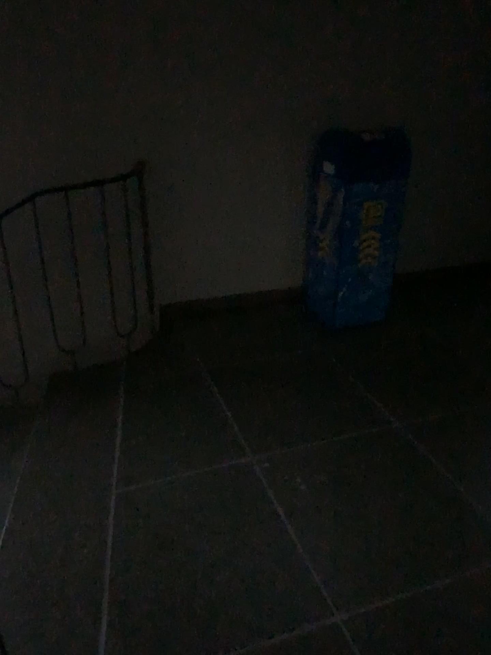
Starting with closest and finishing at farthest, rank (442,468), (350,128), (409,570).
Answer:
(409,570), (442,468), (350,128)

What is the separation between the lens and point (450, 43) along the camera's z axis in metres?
3.30

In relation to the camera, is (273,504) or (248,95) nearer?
(273,504)

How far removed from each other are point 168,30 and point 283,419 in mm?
2008

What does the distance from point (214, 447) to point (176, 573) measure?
2.01 feet

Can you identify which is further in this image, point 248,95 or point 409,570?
point 248,95

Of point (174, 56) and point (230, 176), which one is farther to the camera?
point (230, 176)

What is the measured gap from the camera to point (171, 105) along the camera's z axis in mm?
2908

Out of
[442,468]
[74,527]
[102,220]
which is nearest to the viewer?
[74,527]

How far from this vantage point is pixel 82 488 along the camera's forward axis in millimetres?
2029

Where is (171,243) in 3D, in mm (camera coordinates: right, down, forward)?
(-430, -454, 3221)

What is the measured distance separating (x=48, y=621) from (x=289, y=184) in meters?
2.57

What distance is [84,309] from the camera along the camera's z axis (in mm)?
3133

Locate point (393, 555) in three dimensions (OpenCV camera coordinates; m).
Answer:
(0.48, 0.75, 1.75)

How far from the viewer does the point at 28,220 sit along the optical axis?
9.61 feet

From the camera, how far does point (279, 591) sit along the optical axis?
1.64 meters

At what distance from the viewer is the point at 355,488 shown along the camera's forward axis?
2.03 metres

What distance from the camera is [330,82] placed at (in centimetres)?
313

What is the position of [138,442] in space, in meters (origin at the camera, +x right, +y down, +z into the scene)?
(-0.44, 0.51, 2.27)

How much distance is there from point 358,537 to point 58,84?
8.01 feet

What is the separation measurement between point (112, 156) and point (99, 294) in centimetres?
77

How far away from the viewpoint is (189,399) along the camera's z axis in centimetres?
255

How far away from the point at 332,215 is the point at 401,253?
111cm
